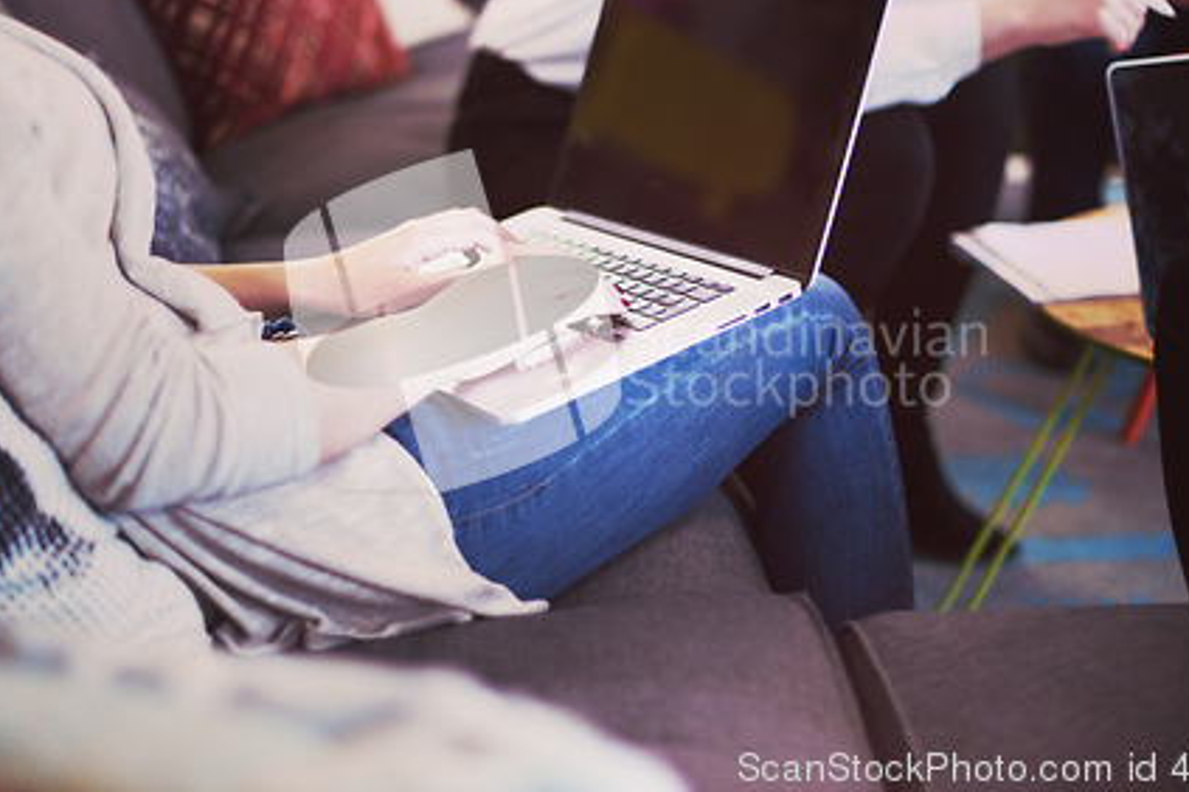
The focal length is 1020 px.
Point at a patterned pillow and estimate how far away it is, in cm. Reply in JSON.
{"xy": [178, 189], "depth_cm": 120.5}
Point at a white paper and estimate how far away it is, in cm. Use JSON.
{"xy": [1061, 256], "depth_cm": 128.5}
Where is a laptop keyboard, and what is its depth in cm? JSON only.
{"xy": [642, 282], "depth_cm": 105.5}
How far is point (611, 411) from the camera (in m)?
0.91
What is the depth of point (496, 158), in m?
1.40
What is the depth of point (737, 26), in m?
1.11
